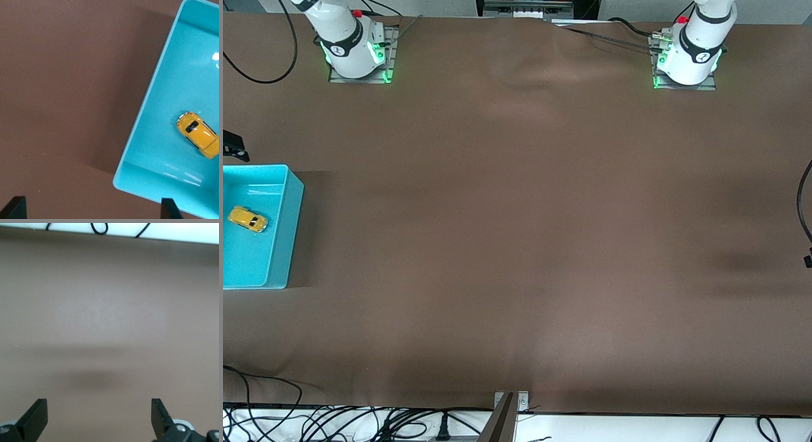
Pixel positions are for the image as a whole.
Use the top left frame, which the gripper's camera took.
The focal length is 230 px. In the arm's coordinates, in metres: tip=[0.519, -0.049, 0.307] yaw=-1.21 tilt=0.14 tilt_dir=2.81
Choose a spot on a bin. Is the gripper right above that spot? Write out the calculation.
Bin: pixel (148, 119)
Where the gripper would land: (117, 114)
Gap right in the picture ≈ 0.062 m
Gap up in the picture ≈ -0.009 m
Picture right, in the arm's axes = (cos(yaw), sin(yaw)) = (cos(-1.21), sin(-1.21)) = (0.353, -0.936)
Picture up, in the arm's axes = (-sin(yaw), cos(yaw)) = (0.936, 0.353)
Move = gap right · picture right + gap up · picture up = 0.062 · (0.353, -0.936) + (-0.009) · (0.936, 0.353) = (0.013, -0.061) m
Target = tip + move = (0.519, -0.049) + (0.013, -0.061) = (0.532, -0.110) m
Length of the move = √(0.013² + (-0.061)²) = 0.062 m
Lined up (within 0.02 m)? 0.062 ≥ 0.02, so no
